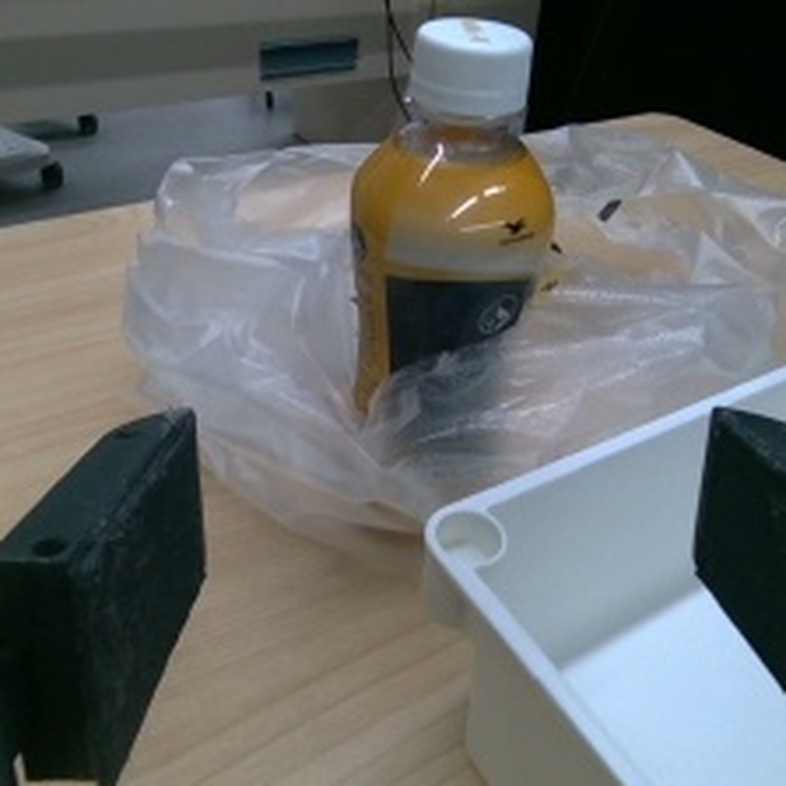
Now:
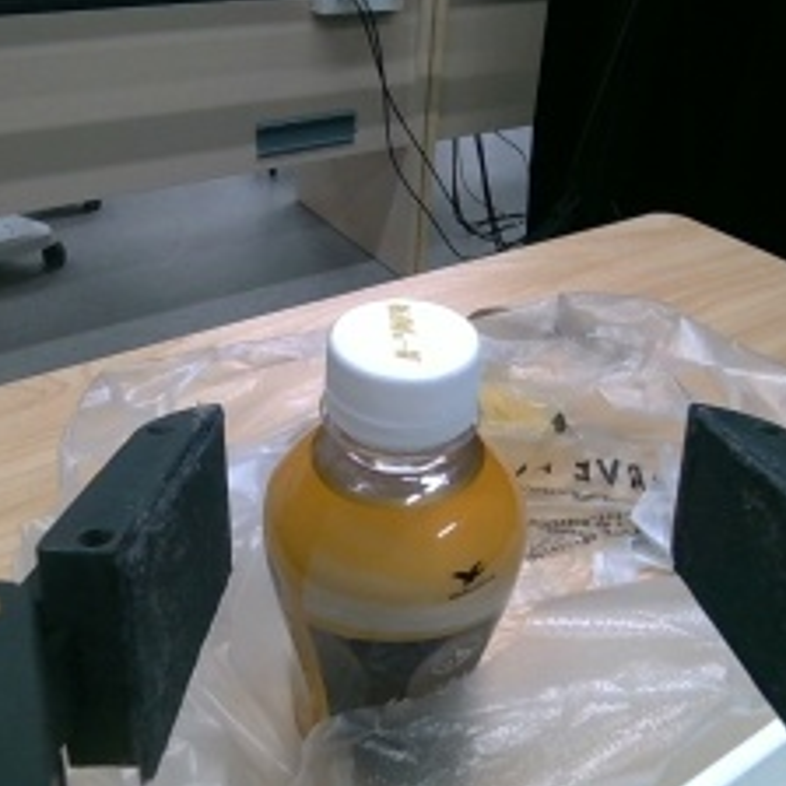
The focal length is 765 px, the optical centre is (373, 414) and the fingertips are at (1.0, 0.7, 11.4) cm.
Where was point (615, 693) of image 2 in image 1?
[622, 341]
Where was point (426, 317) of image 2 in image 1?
[489, 26]
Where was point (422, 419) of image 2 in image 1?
[490, 88]
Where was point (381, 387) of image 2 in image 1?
[462, 58]
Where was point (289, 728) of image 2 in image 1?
[350, 410]
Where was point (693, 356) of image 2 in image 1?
[683, 179]
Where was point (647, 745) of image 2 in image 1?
[644, 375]
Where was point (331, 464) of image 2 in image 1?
[411, 141]
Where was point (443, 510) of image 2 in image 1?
[495, 173]
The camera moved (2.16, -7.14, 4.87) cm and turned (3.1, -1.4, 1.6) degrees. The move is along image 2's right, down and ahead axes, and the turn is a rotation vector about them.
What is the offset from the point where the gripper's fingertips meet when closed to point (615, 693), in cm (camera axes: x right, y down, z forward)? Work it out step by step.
Match in image 1: (622, 341)
Lens distortion: small
Corrected for the turn = (622, 341) rotated by (-3.1, 1.4, -1.6) degrees = (640, 375)
Parallax in y = 375 - 693 = -318 px
Pixels from centre = 375 - 414 = -39 px
Depth = (focal length * move down - pixels from centre * move ahead) / parallax = (765 * (-7.14) - (-39) * 4.87) / (-318) = (-5462.1 - (-189.93)) / (-318) = -5272.17 / (-318) = 16.6 cm
Right of the camera = (x - centre x) * depth / focal length = (615 - 373) * 16.6 / 765 = 5.3 cm
Down from the camera = (y - centre y) * depth / focal length = (693 - 414) * 16.6 / 765 = 6.1 cm
Offset = (right, down, depth) - fingertips = (5.3, 6.1, 16.6) - (1.0, 0.7, 11.4) = (4.3, 5.4, 5.2) cm
Between the fingers? no
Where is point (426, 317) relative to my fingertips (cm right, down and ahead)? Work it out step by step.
Match in image 1: (489, 26)
Lens distortion: small
Corrected for the turn = (489, 26) rotated by (-3.1, 1.4, -1.6) degrees = (495, 72)
Parallax in y = 72 - 317 = -245 px
Pixels from centre = 72 - 414 = -342 px
Depth = (focal length * move down - pixels from centre * move ahead) / parallax = (765 * (-7.14) - (-342) * 4.87) / (-245) = (-5462.1 - (-1665.54)) / (-245) = -3796.56 / (-245) = 15.5 cm
Right of the camera = (x - centre x) * depth / focal length = (426 - 373) * 15.5 / 765 = 1.1 cm
Down from the camera = (y - centre y) * depth / focal length = (317 - 414) * 15.5 / 765 = -2.0 cm
Offset = (right, down, depth) - fingertips = (1.1, -2.0, 15.5) - (1.0, 0.7, 11.4) = (0.1, -2.7, 4.1) cm
Between the fingers? no
